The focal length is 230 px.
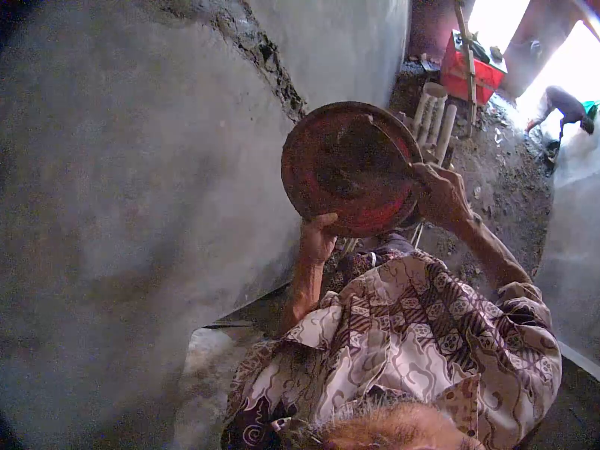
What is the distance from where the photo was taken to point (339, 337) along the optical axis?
26.5 cm

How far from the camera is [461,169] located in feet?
7.563

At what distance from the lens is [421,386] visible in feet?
0.487

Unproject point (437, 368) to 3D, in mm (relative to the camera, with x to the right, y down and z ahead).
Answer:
(133, 139, 163)

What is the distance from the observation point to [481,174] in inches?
86.72

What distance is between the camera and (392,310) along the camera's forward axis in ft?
0.944

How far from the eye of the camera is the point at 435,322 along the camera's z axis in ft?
0.759

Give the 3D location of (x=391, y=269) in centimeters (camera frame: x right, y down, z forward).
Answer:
(17.2, 8.3, 40.6)

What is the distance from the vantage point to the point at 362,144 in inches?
17.88

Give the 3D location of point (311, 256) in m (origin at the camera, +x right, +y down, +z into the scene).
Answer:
(0.022, 0.063, 0.462)

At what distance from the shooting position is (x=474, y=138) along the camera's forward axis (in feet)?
7.399

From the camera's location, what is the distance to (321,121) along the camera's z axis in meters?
0.464

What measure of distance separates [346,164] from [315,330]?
32.0cm
